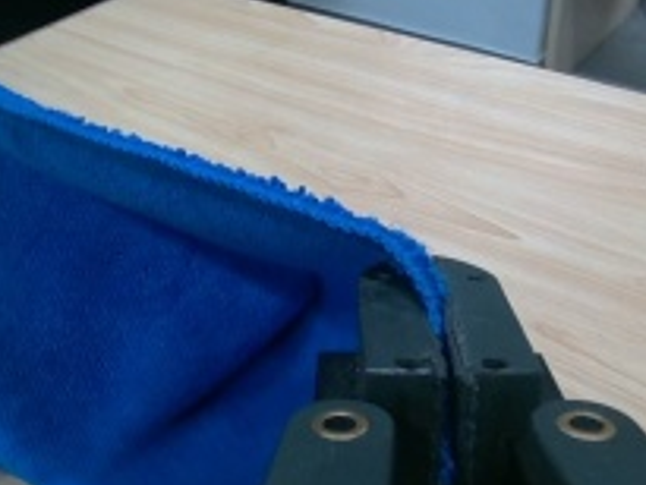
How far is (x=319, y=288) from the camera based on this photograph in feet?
0.47

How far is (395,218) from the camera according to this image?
38.5cm

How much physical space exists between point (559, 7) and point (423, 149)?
1270 mm

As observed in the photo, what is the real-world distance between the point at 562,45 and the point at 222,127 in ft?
4.44

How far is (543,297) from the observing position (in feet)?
1.07

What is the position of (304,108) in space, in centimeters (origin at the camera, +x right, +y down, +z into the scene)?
(-1.2, -9.4, 48.9)

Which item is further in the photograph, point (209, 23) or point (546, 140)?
point (209, 23)

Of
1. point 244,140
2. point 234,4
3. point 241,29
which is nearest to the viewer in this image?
point 244,140

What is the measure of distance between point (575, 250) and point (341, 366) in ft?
0.94

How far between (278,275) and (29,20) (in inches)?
61.65

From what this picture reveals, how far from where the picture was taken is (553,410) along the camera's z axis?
0.07 m

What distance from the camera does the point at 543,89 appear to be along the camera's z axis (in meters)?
0.48

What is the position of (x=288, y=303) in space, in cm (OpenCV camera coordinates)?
(-0.8, 1.4, 15.8)

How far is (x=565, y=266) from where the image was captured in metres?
0.34

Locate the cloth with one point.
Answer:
[86, 319]

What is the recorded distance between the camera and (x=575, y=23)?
63.47 inches

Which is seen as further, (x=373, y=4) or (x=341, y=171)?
(x=373, y=4)

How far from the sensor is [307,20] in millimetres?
609
